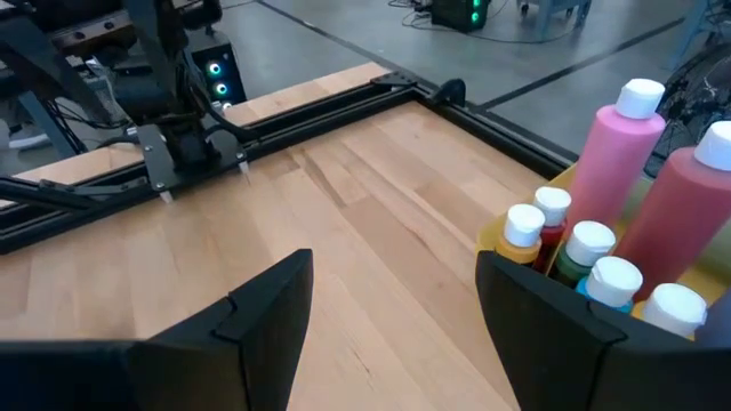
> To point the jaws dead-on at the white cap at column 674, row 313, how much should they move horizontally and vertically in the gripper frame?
Right: 172 mm, then down: 81 mm.
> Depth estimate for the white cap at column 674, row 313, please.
217 mm.
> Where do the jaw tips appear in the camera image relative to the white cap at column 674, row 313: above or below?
Above.
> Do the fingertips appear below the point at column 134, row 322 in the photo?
No.
